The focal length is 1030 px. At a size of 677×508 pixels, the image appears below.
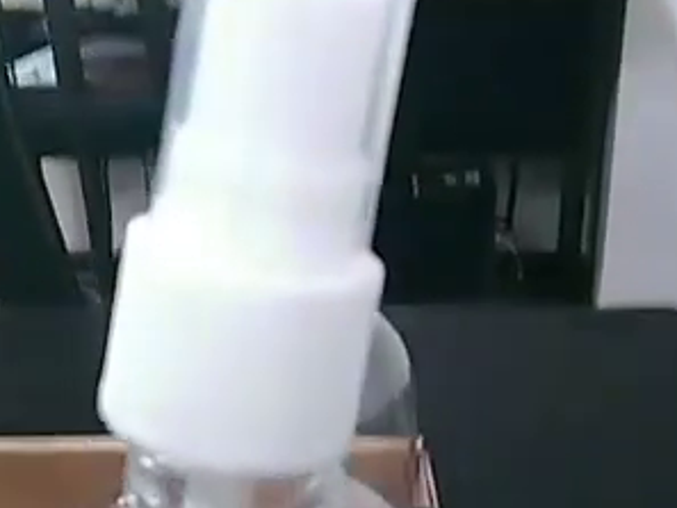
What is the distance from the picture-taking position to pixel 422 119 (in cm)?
189.2

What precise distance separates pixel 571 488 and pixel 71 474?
0.13 m

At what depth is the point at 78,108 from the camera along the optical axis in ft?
4.54

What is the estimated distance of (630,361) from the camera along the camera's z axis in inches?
13.23

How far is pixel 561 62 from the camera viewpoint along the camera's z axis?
1810 millimetres

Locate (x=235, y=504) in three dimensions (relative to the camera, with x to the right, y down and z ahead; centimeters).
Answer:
(-1.0, 2.4, 9.6)

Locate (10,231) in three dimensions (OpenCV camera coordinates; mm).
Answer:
(-145, -10, 454)

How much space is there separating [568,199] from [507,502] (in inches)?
65.84

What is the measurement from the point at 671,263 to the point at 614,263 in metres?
0.10

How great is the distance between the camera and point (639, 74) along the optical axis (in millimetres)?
1833

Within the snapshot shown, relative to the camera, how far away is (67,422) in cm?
32.2

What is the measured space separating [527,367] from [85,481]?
0.518 feet

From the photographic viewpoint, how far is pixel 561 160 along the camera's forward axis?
1.89m

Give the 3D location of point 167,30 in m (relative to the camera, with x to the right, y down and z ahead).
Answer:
(-0.222, -0.288, 1.371)

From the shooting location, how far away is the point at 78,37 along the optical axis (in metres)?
1.37

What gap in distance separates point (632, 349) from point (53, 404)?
0.624 feet

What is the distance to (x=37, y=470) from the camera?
23.3 cm
